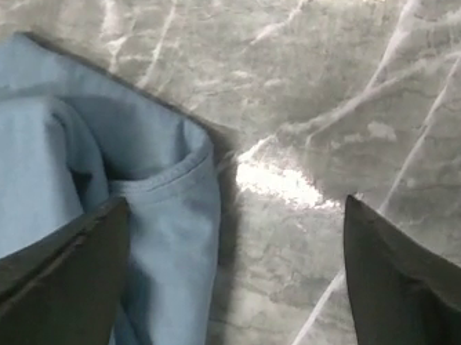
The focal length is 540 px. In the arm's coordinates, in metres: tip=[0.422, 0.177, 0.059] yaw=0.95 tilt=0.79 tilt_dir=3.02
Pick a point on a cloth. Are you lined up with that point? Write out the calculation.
Cloth: at (28, 137)
Where the gripper would land, going straight down: (294, 175)
Error right in the picture ≈ -0.082 m
Error up in the picture ≈ 0.014 m
Picture right, in the arm's axes = (cos(yaw), sin(yaw)) = (cos(0.95), sin(0.95)) = (0.582, 0.813)
Picture up, in the arm's axes = (-sin(yaw), cos(yaw)) = (-0.813, 0.582)
Move = error right × picture right + error up × picture up = -0.082 × (0.582, 0.813) + 0.014 × (-0.813, 0.582) = (-0.059, -0.059) m
Goal = tip + move = (0.422, 0.177) + (-0.059, -0.059) = (0.363, 0.118) m
Length of the move = √((-0.059)² + (-0.059)²) = 0.083 m
Lined up (within 0.02 m)? 0.083 ≥ 0.02, so no
